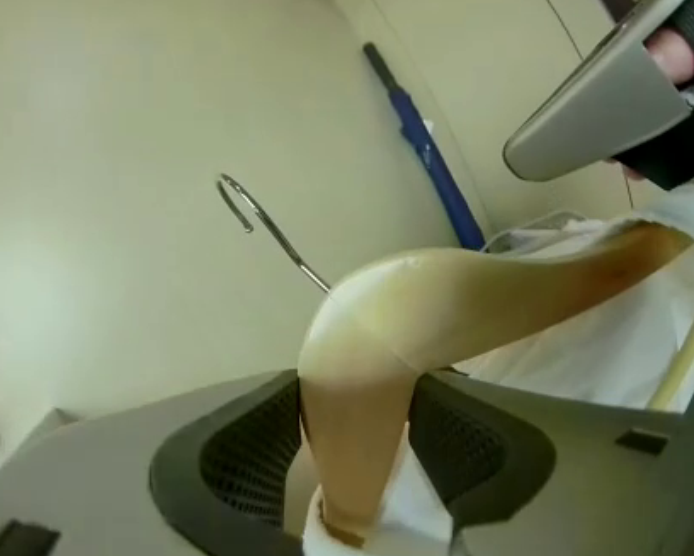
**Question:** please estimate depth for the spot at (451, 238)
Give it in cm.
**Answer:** Its depth is about 66.2cm.

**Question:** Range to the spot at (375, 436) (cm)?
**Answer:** Close to 9.2cm.

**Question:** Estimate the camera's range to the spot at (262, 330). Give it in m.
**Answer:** 0.366m or so.

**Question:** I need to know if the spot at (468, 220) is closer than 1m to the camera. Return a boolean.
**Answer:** true

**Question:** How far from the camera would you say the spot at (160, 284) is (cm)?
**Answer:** Maybe 29.0cm.

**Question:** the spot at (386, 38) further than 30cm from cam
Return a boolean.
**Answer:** true

